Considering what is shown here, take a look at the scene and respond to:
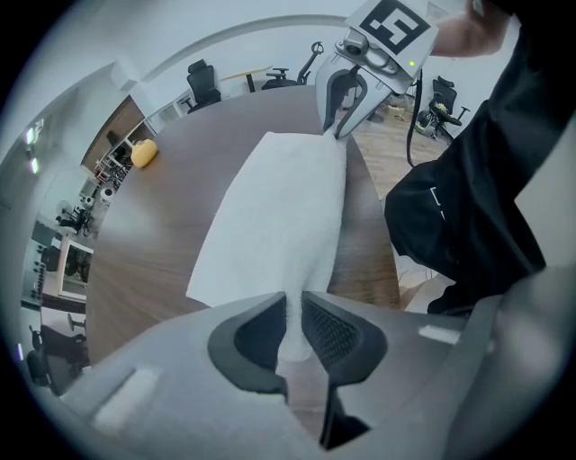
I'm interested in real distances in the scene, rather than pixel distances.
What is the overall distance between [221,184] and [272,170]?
0.09 meters

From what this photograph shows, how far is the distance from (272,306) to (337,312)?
0.04 m

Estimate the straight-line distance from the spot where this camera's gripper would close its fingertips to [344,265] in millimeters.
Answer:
55

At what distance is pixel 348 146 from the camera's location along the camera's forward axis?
0.20m

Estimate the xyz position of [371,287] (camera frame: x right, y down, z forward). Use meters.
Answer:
(0.083, 0.062, 0.120)

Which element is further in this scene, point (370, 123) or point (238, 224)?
point (370, 123)

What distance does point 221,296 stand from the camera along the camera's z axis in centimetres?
13.9

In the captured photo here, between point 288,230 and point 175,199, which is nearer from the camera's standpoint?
point 288,230

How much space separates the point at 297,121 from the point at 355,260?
301 mm

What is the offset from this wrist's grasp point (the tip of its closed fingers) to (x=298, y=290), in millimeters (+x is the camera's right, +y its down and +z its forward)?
(0, 7, 11)

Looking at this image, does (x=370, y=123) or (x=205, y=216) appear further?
(x=370, y=123)

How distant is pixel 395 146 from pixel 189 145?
200.5cm

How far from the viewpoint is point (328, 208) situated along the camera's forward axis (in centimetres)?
14.9

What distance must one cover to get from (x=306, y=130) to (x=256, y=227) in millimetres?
222

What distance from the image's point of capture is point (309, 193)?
0.519 feet

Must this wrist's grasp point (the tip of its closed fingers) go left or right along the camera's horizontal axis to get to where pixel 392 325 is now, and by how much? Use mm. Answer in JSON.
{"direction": "right", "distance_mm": 39}

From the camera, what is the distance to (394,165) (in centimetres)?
115.3

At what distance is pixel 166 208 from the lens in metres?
0.20

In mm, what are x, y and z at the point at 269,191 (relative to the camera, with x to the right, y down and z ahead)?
(-27, -46, 172)

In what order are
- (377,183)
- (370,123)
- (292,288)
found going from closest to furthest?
(292,288), (377,183), (370,123)

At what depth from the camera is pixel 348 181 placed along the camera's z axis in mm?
175

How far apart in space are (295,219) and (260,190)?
0.07m

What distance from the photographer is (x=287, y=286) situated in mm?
125

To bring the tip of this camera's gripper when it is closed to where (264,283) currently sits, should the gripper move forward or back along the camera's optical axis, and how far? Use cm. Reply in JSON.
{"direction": "forward", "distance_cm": 2.1}

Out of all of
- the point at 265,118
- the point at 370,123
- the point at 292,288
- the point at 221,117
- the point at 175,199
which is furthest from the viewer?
the point at 370,123

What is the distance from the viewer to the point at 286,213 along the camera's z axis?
0.15 meters

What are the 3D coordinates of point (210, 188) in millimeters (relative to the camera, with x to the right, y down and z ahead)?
(-132, -64, 200)
